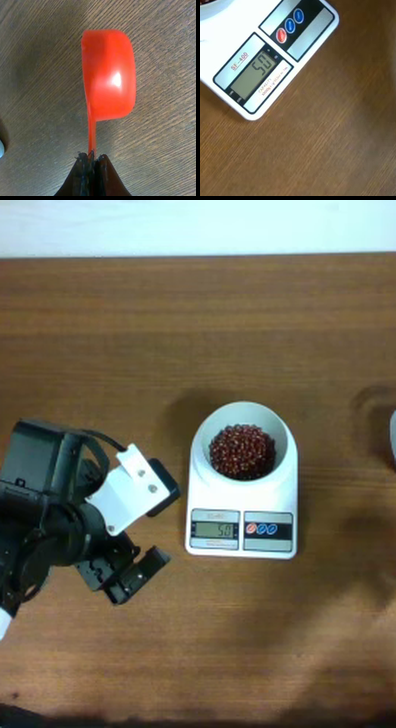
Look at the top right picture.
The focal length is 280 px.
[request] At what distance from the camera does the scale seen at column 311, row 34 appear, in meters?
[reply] 0.309 m.
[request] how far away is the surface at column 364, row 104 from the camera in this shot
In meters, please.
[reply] 0.323 m.
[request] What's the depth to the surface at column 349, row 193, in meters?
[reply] 0.303 m.
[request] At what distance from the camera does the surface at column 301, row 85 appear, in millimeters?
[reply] 314 mm.
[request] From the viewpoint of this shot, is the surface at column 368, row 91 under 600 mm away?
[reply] Yes.
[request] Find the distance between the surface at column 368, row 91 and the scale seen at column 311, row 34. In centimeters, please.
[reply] 9.0 cm.
